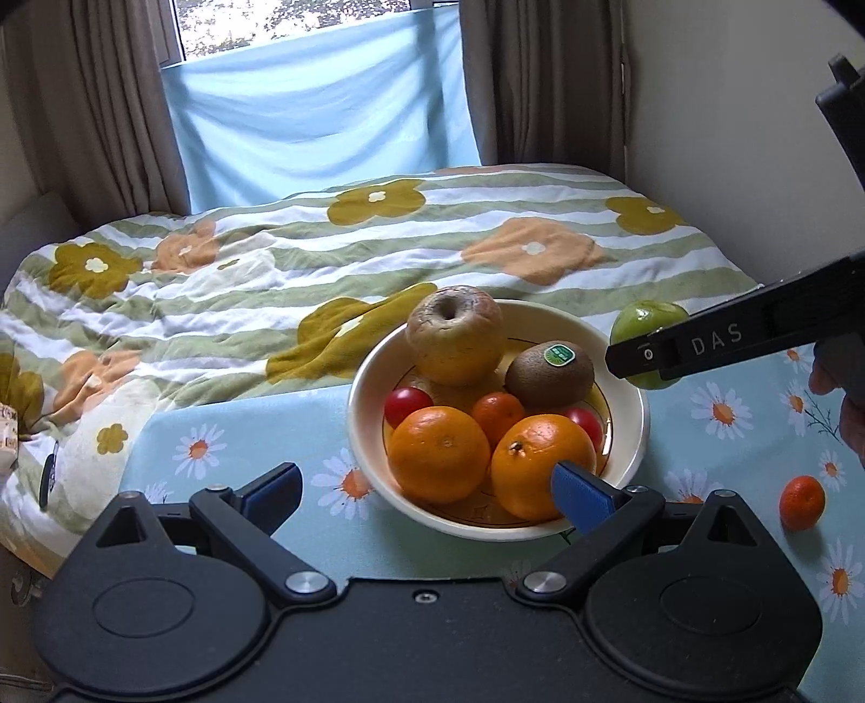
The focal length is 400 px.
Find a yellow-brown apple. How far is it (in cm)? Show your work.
Position in the image: (456, 334)
Edges: (446, 289), (467, 385)
Span in the image = sqrt((467 - 446)^2 + (385 - 289)^2) = 98 px
Physical span ≈ 6.9 cm
Distance = focal length * physical span / span in the image = 400 * 6.9 / 98 = 28.2 cm
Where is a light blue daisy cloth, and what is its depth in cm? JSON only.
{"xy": [215, 438], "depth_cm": 29.7}
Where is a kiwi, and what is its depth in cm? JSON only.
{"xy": [549, 373], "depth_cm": 25.7}
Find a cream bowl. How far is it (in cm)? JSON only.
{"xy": [630, 400], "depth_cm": 24.8}
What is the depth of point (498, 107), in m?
1.16
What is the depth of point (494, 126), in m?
1.21
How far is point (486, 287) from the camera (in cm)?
66.4
